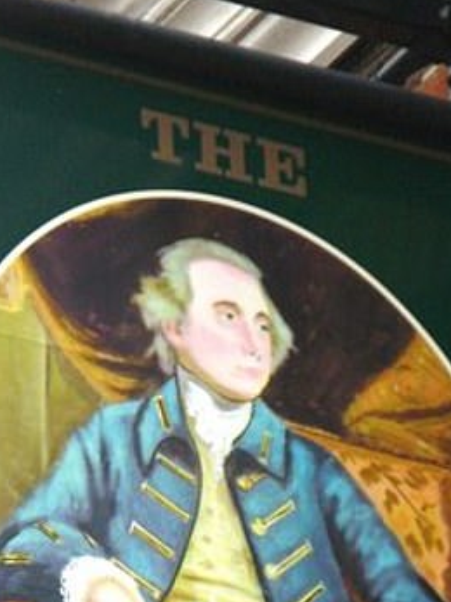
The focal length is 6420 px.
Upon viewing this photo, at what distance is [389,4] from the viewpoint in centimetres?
929

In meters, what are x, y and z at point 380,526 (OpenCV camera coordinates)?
(0.20, 0.30, 8.43)

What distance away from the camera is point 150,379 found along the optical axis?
8.41 m

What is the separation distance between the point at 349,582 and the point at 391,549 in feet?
0.32

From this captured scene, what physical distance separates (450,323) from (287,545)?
0.54 m

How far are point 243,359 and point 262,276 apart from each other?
0.18 m

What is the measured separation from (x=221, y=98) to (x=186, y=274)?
0.35 meters

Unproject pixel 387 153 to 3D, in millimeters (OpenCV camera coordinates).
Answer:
(225, -205, 8924)

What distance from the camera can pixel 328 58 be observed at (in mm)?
11031

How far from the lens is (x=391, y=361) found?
8.61m

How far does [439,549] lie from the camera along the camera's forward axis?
27.8 feet

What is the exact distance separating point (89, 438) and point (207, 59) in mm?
743

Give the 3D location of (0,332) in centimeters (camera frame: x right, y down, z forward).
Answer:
(-29, 4, 825)

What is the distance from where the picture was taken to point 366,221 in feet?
28.9

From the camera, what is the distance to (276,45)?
11.1m

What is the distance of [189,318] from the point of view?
8.48 metres

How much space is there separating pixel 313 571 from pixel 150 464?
10.1 inches

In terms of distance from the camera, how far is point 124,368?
838 cm
